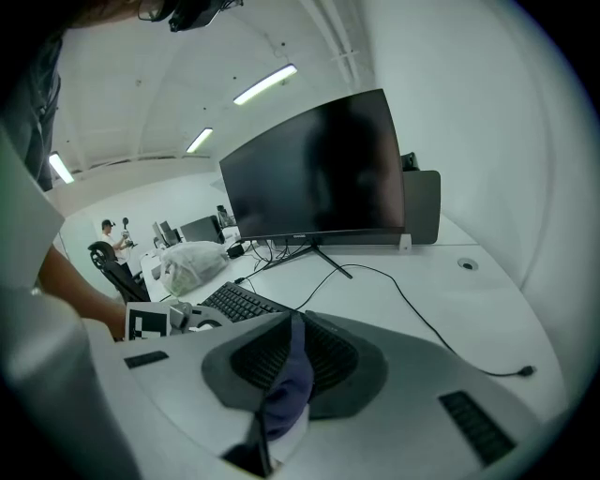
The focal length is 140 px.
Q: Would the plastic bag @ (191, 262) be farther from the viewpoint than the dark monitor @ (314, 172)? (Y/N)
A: Y
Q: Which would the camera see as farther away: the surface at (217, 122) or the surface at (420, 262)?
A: the surface at (217, 122)
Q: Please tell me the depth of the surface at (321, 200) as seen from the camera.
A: around 38.9 cm
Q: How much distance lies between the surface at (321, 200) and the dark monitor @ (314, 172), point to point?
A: around 7.8 cm
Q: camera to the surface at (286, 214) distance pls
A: around 45.8 cm
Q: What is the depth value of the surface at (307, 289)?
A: around 38.4 cm
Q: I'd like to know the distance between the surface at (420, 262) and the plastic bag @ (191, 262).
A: around 81.9 cm
